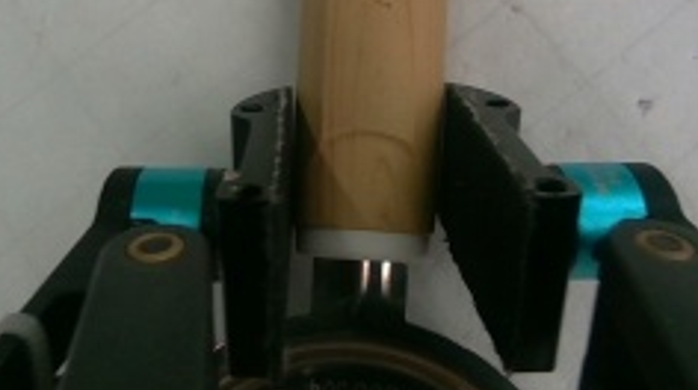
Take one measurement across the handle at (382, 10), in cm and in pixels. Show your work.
True size ≈ 2.0 cm
Edges: (302, 7), (444, 14)
Size in pixels = √((444 − 302)² + (14 − 7)²) = 142 px
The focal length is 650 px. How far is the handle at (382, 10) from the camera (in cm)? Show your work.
Distance from the camera = focal length × true size ÷ size in pixels = 650 × 2.0 ÷ 142 = 9.2 cm
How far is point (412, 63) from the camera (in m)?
0.088
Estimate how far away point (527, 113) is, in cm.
10.6
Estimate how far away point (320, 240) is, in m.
0.085
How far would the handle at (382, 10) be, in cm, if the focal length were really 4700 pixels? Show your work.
Distance from the camera = focal length × true size ÷ size in pixels = 4700 × 2.0 ÷ 142 = 66.2 cm
